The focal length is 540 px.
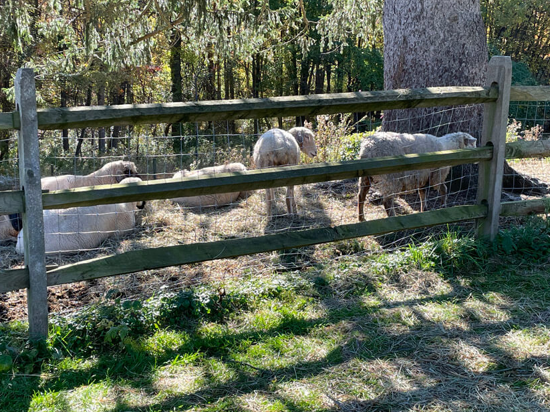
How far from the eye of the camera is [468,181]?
6.82 meters

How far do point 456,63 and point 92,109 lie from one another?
504 centimetres

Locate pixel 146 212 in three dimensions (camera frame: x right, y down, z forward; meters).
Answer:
(-1.85, 0.09, 7.74)

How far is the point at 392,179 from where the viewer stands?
6167 mm

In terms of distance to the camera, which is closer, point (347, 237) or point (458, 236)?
point (347, 237)

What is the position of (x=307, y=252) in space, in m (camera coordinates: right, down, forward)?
(0.33, 0.47, 5.46)

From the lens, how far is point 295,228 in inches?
257

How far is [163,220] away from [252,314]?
147 inches

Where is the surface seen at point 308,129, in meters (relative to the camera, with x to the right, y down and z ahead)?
(0.56, -1.28, 9.08)

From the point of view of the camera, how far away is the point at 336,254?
5.38m

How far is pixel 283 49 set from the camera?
1041 inches

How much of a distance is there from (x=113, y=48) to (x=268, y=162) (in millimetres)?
4079

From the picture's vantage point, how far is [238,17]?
10.2 meters

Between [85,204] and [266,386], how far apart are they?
1732mm

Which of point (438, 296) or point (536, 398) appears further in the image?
point (438, 296)

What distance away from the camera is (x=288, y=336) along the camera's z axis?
3.65 metres

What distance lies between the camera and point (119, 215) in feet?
23.0

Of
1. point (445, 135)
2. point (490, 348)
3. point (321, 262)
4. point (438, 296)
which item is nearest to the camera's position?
point (490, 348)

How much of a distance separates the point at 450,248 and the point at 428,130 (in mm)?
2608

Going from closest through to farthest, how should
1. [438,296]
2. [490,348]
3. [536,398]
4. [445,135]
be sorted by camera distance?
[536,398]
[490,348]
[438,296]
[445,135]

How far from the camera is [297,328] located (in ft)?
12.4

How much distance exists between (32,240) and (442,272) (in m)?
3.33

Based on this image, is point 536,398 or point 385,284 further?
point 385,284
